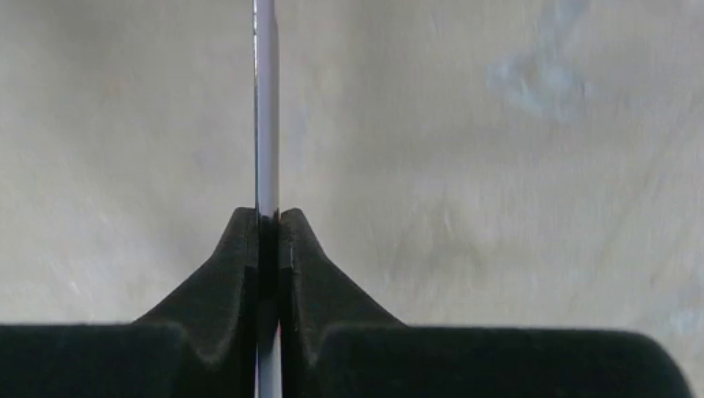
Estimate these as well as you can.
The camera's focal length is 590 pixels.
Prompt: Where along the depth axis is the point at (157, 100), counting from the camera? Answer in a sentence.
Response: The estimated depth of the point at (157, 100) from the camera is 19.7 centimetres.

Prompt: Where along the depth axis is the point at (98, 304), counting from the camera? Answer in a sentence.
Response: The estimated depth of the point at (98, 304) from the camera is 21.6 centimetres.

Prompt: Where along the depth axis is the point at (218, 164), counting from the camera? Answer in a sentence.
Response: The estimated depth of the point at (218, 164) from the camera is 20.5 centimetres.

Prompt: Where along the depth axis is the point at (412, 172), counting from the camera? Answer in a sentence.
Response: The estimated depth of the point at (412, 172) from the camera is 21.1 centimetres.

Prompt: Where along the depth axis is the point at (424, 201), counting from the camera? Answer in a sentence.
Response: The estimated depth of the point at (424, 201) from the camera is 21.4 centimetres.

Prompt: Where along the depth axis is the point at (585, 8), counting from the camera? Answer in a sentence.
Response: The estimated depth of the point at (585, 8) from the camera is 20.0 centimetres.

